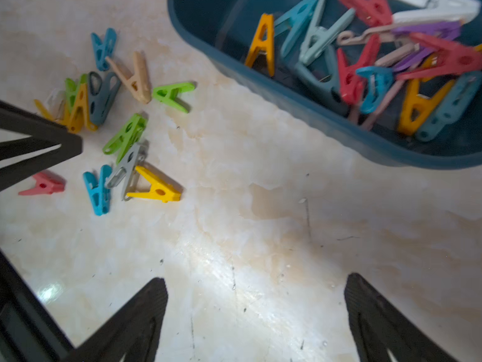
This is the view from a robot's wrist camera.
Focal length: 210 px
How much should the end effector move right or left, up or down, and forward or back to get to the red clothespin near x=352, y=83?
Answer: The red clothespin near x=352, y=83 is 0.071 m right, 0.074 m up and 0.107 m forward.
distance camera the blue clothespin near x=103, y=47
Answer: Roughly 0.252 m from the viewpoint.
Which side of the fingers is the red peg near x=373, y=11 on, and how far over?
Answer: Estimate: 0.097 m right.
up or down in the picture so the gripper points at the blue clothespin near x=103, y=47
Answer: Move the hand up.
how far up or down should you move the gripper, in its own frame, to line up on the red peg near x=373, y=11?
Answer: Roughly 0.123 m up.
Compute the distance along the gripper's forward axis from the finger tips to the red peg near x=373, y=11.
Answer: Close to 0.153 m.
